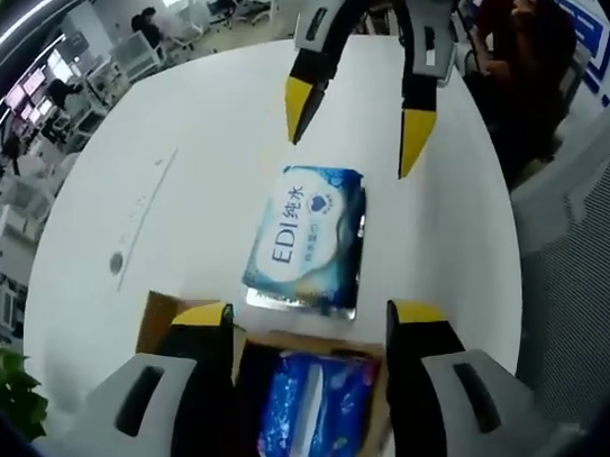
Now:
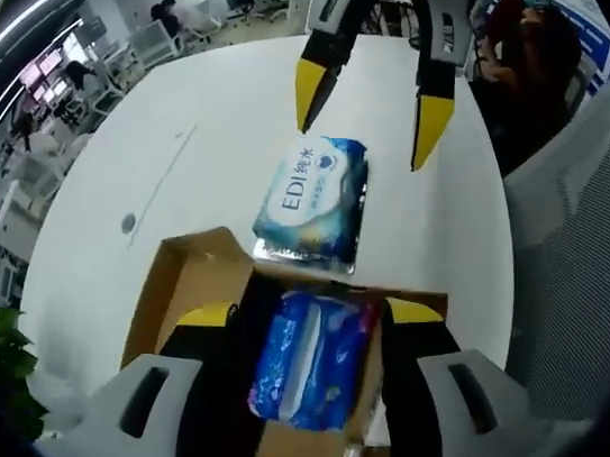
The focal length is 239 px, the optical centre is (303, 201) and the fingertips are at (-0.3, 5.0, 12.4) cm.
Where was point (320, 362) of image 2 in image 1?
[325, 418]
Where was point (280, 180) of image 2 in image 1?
[268, 225]
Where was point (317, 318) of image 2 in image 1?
[319, 378]
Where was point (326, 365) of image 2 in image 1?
[331, 420]
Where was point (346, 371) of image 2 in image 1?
[352, 421]
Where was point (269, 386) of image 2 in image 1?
[276, 437]
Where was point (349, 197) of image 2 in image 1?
[347, 238]
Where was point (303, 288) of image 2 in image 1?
[302, 348]
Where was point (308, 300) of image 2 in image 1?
[308, 360]
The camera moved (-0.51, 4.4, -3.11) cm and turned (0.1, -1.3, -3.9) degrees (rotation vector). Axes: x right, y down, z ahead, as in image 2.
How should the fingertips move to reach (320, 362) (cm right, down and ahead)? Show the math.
Match in image 1: (325, 418)
Lens distortion: too large to triangulate
Estimated depth ≈ 16.1 cm
Right of the camera ≈ 1.4 cm
Down from the camera ≈ 13.0 cm
Offset = (right, down, depth) - fingertips = (1.4, 13.0, 16.1) - (-0.3, 5.0, 12.4) = (1.7, 8.0, 3.7) cm
Between the fingers? no
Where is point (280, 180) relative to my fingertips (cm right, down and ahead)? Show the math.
Match in image 1: (268, 225)
Lens distortion: small
Corrected for the turn = (268, 225) rotated by (-0.1, 1.3, 3.9) degrees = (272, 223)
Parallax in y = 223 - 180 = 43 px
Pixels from centre = 223 - 201 = 22 px
Depth = (focal length * move down - pixels from centre * move ahead) / parallax = (239 * 4.4 - 22 * (-3.11)) / 43 = (1051.6 - (-68.42)) / 43 = 1120.02 / 43 = 26.0 cm
Right of the camera ≈ -2.6 cm
Down from the camera ≈ -2.4 cm
Offset = (right, down, depth) - fingertips = (-2.6, -2.4, 26.0) - (-0.3, 5.0, 12.4) = (-2.3, -7.4, 13.6) cm
Between the fingers? no
